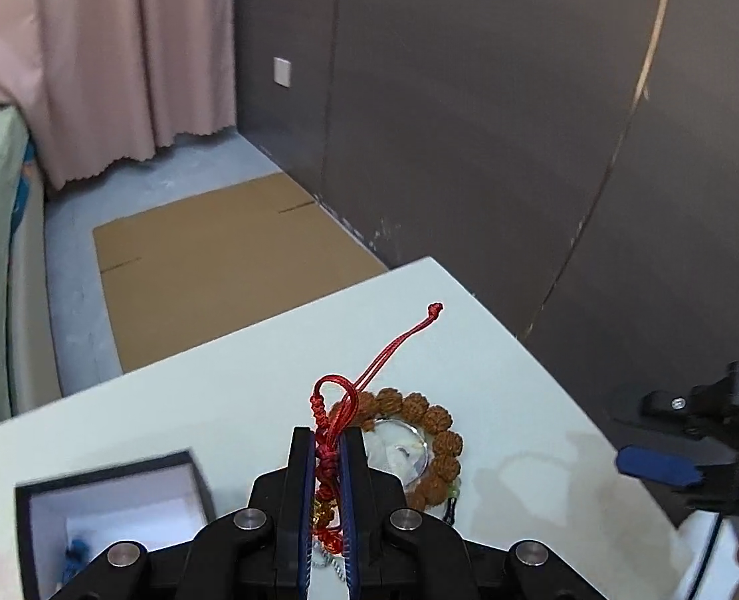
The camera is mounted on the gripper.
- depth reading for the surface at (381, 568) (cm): 6.5
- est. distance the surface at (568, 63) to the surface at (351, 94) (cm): 55.9
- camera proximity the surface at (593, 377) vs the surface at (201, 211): surface at (593, 377)
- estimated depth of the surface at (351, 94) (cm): 89.9
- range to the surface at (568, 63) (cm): 47.3
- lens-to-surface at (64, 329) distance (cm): 75.8
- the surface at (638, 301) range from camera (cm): 51.5
